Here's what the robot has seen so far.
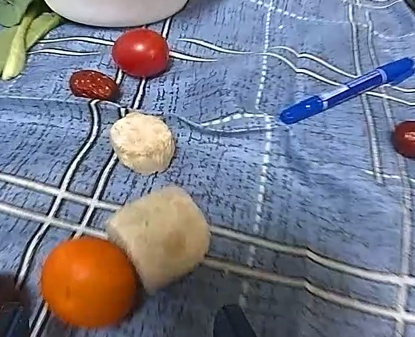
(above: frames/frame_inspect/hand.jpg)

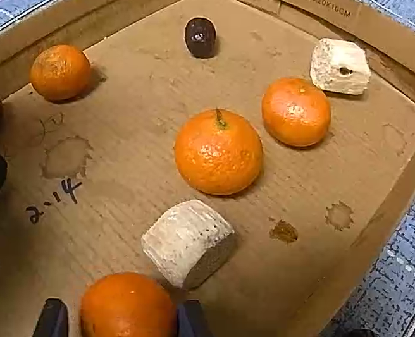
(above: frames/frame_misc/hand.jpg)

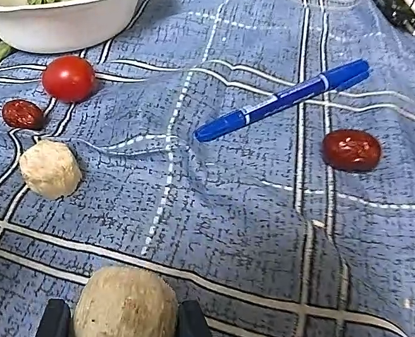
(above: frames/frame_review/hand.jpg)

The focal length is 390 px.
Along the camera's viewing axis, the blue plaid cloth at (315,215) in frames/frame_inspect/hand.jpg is 16.8 cm out.
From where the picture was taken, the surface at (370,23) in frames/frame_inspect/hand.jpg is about 29.3 cm away.
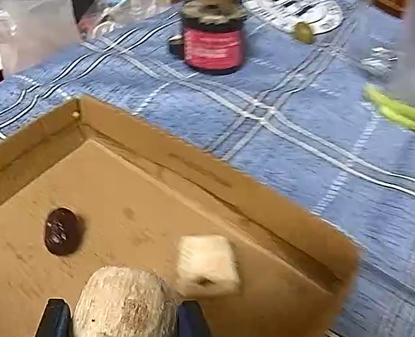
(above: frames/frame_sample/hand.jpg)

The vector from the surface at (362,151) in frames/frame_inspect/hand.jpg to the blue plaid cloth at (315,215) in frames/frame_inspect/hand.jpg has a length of 5.5 cm.
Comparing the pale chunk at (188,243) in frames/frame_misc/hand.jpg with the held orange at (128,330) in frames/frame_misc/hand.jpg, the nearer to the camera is the held orange.
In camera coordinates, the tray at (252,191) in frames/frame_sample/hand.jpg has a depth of 19.8 cm.
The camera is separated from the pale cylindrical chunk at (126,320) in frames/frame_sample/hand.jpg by 10.2 cm.
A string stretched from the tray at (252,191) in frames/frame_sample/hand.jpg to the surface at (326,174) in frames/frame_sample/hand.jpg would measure 8.6 cm.
